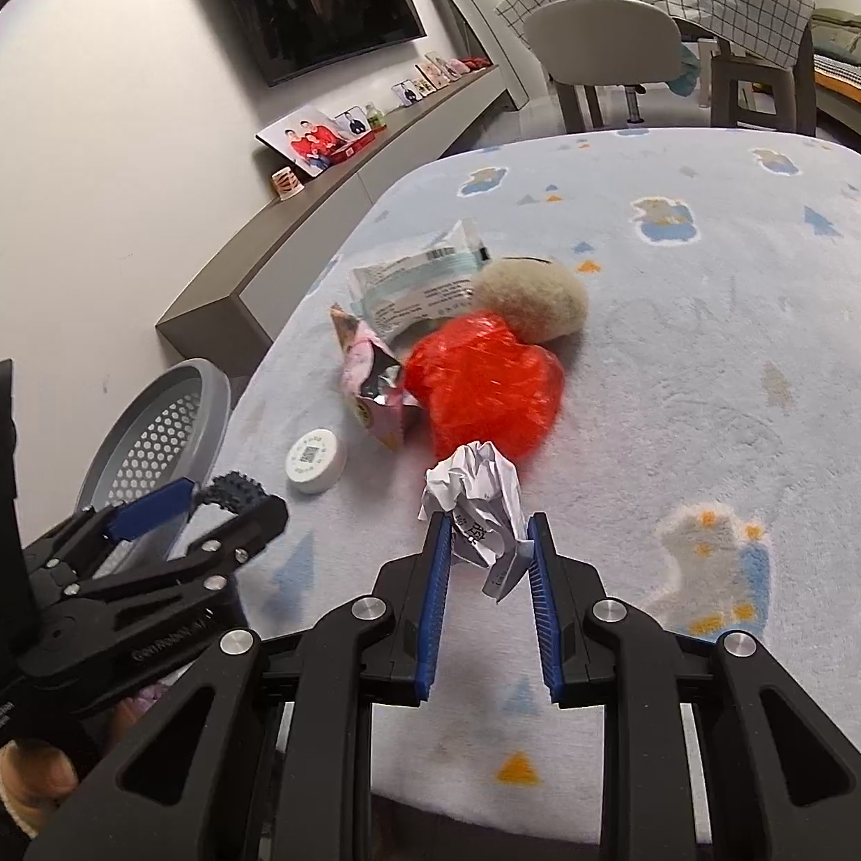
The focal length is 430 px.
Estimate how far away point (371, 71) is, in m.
1.347
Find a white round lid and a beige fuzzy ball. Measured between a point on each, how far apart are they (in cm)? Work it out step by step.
White round lid: pixel (314, 461), depth ≈ 23.4 cm
Beige fuzzy ball: pixel (534, 297), depth ≈ 20.2 cm
Difference across the image ≈ 14.8 cm
Depth difference = 23.4 − 20.2 = 3.2 cm
Total distance = √(difference across the image² + depth difference²) = √(14.8² + 3.2²) = 15.1 cm
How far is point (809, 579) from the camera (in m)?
0.133
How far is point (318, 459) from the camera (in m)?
0.233
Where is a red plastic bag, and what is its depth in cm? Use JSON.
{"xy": [485, 387], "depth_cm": 14.6}
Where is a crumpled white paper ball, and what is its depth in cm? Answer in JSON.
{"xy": [478, 506], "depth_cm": 12.0}
